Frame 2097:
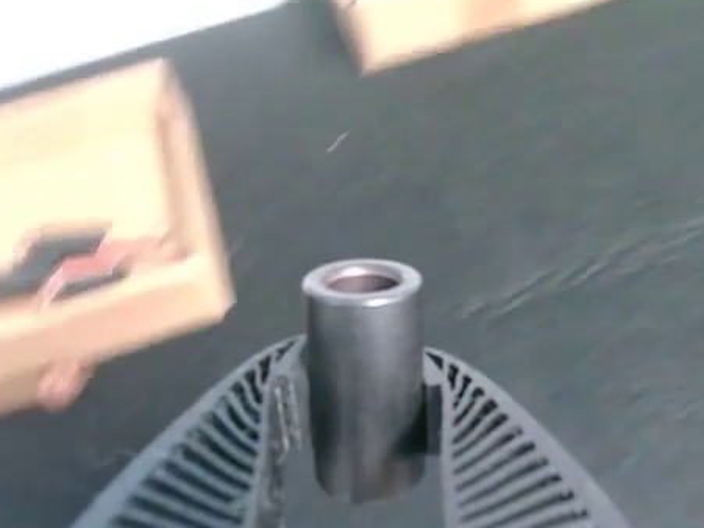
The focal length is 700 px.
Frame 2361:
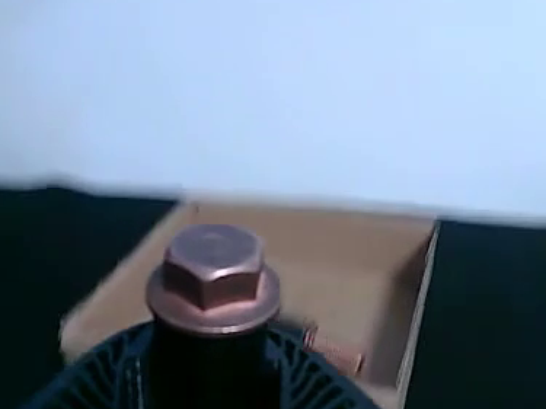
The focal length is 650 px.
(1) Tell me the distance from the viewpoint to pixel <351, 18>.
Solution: approximately 42.6 cm
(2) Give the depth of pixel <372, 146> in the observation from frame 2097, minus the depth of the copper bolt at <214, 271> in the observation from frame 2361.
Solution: 29.3 cm
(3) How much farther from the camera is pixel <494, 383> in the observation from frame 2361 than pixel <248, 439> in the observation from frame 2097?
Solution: 22.5 cm
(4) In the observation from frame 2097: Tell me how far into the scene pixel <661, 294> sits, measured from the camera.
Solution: approximately 30.7 cm
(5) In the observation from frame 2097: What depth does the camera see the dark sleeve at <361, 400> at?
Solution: approximately 11.2 cm
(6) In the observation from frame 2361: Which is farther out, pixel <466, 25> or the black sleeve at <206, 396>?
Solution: pixel <466, 25>
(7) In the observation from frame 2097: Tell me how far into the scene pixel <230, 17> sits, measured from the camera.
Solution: approximately 48.6 cm
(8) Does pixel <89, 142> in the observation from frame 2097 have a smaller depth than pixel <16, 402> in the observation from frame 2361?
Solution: no
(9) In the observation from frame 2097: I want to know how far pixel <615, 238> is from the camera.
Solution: approximately 32.9 cm
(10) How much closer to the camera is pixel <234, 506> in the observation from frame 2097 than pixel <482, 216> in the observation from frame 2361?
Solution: 37.7 cm
